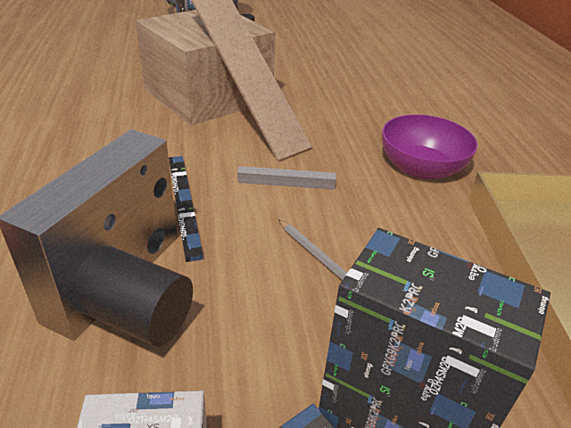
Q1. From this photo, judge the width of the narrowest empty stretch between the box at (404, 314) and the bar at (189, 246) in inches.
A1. 5.4 inches

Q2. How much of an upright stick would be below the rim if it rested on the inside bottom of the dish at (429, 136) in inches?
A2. 1.1 inches

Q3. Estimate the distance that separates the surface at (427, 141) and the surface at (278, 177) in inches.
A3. 6.9 inches

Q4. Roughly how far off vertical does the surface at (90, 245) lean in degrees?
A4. 0 degrees

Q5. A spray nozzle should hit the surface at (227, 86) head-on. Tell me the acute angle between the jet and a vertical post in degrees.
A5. 90 degrees

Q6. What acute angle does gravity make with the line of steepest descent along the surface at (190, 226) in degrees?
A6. 90 degrees

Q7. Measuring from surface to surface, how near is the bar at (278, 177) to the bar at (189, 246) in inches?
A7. 1.7 inches

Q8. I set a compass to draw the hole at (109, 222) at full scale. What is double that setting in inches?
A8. 0.4 inches

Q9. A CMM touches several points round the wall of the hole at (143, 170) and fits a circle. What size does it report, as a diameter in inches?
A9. 0.3 inches

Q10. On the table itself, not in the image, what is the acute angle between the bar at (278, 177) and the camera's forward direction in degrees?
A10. 89 degrees

